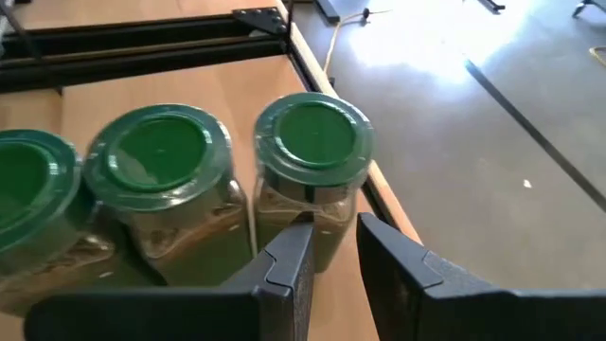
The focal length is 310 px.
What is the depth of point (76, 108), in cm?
23.9
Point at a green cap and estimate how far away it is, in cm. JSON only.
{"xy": [44, 206], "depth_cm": 8.4}
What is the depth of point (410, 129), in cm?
148.1
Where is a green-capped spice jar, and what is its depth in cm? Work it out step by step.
Pixel: (314, 134)
Edge pixels: (257, 164), (355, 193)
Span in pixels = sqrt((355 - 257)^2 + (193 - 164)^2) = 102 px
Real span: about 3.7 cm
Depth = focal length * real span / span in pixels = 310 * 3.7 / 102 = 11.2 cm
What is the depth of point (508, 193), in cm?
134.0
